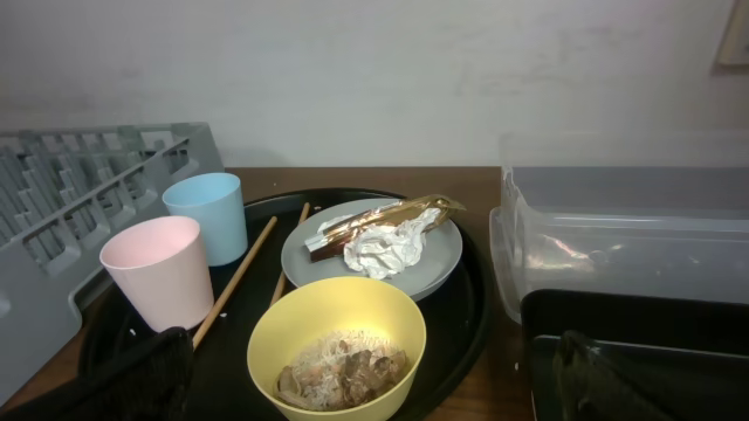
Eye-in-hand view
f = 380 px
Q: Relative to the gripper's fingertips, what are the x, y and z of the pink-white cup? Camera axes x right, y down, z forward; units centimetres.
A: (-16.7, 4.4, 21.9)
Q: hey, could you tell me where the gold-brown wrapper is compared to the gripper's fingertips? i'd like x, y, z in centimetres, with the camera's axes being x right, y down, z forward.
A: (-4.7, 0.2, 30.0)
